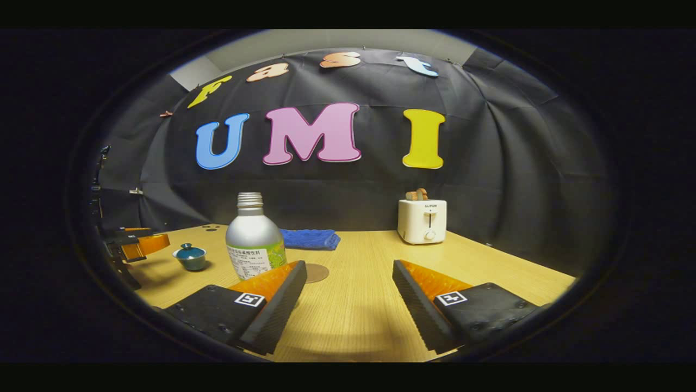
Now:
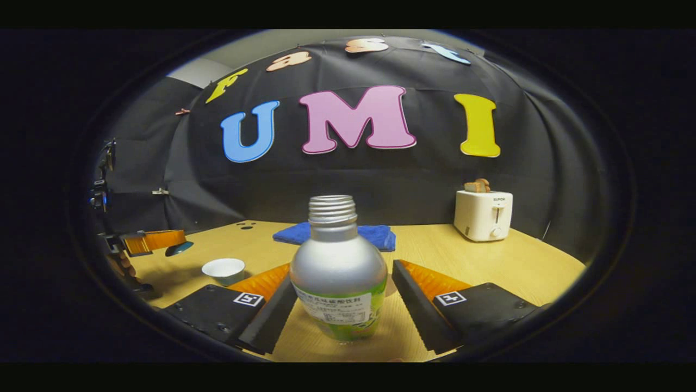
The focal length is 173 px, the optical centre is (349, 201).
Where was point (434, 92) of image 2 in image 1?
[385, 109]
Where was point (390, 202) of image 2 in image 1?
[337, 209]
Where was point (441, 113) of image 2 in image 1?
[389, 128]
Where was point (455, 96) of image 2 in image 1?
[405, 111]
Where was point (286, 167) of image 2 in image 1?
[248, 176]
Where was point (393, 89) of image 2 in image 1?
[348, 106]
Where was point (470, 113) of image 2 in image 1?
[415, 128]
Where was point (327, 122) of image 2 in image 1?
[286, 136]
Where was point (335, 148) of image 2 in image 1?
[290, 161]
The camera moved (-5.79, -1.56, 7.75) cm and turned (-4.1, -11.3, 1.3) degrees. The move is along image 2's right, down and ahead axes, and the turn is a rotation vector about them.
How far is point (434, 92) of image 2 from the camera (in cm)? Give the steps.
In image 1: (385, 109)
Lens distortion: too large to triangulate
Estimated depth ≈ 42.9 cm
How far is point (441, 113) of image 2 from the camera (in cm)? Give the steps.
In image 1: (389, 128)
Lens distortion: too large to triangulate
Estimated depth ≈ 44.6 cm
